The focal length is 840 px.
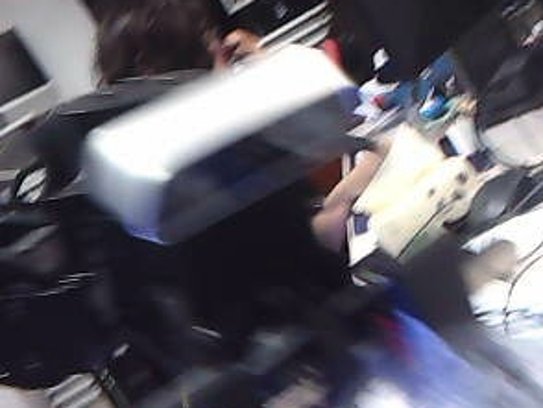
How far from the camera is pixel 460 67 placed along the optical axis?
1519mm

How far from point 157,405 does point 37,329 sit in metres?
0.136

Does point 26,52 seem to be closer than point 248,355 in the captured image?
No

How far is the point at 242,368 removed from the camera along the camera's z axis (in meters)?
0.251

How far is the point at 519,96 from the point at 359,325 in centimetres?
120.4

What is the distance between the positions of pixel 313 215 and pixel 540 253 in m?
0.468

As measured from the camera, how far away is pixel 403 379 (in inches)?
9.42

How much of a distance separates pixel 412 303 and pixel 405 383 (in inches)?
1.05

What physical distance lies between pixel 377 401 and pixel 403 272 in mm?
42

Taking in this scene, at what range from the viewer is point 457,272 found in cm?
26.1

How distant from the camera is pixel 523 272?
694 millimetres

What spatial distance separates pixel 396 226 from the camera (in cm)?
111.5

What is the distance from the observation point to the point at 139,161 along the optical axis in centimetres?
22.0

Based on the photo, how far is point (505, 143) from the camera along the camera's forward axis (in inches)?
51.44

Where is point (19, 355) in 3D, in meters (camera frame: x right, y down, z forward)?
(-0.104, 0.062, 0.357)

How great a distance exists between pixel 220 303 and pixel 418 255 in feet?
0.222

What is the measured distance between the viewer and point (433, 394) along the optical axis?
0.232 m

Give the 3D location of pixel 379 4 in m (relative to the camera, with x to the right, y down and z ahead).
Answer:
(0.125, -0.229, 0.948)

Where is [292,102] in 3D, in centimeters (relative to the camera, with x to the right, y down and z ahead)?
(0.6, -2.7, 22.6)
